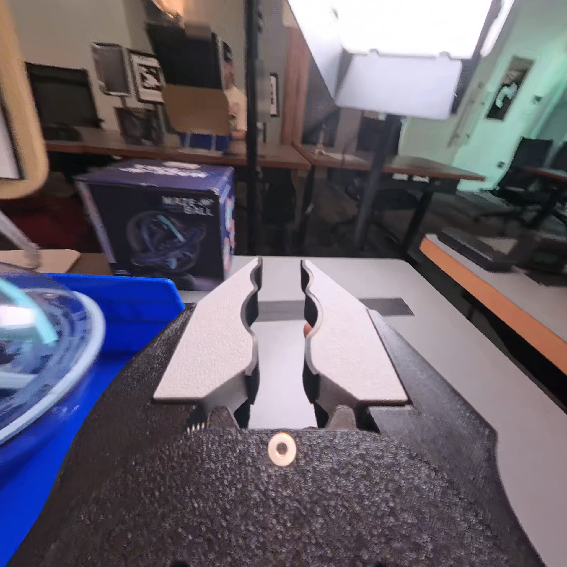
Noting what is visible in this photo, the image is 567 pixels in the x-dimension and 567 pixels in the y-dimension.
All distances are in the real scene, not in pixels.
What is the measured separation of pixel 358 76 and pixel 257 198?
0.865m

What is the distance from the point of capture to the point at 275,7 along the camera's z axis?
2.463 meters

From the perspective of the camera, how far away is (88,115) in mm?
2015

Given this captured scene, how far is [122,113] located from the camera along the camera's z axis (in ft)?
4.241

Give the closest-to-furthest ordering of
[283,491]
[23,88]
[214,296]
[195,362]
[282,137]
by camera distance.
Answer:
1. [283,491]
2. [195,362]
3. [214,296]
4. [23,88]
5. [282,137]

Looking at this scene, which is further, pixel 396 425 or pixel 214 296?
pixel 214 296

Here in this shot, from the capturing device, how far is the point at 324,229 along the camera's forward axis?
8.115 feet

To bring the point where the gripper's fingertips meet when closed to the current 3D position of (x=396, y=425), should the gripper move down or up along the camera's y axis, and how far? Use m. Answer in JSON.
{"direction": "down", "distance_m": 0.049}

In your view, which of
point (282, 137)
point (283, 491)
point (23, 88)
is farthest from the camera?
point (282, 137)

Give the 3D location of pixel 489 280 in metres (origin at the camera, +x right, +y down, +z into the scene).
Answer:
(0.340, -0.005, 0.393)

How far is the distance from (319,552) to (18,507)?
0.274 metres

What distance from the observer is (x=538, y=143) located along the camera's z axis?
110.83 inches

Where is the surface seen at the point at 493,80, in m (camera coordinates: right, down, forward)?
(3.353, -3.240, 3.796)

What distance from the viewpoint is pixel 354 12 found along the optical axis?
33.6 cm

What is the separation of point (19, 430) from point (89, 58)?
4956 millimetres

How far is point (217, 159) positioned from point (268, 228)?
3.208 feet

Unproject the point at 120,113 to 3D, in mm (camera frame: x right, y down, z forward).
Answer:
(-887, -926, 1296)

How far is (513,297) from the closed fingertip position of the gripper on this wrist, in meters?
0.406

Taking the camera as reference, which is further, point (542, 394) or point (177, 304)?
point (542, 394)

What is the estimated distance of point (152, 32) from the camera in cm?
101.9

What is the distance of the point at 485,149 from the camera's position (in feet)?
14.573

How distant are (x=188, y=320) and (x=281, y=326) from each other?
273 millimetres

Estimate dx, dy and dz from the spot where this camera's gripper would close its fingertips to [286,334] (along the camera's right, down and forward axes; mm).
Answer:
(4, 88, 190)

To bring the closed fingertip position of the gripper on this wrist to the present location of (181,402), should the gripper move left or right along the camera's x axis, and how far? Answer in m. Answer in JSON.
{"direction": "left", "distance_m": 0.027}

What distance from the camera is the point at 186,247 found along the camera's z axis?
1.160ft

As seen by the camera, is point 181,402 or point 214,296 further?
point 214,296

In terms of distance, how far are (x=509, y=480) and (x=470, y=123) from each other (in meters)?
5.683
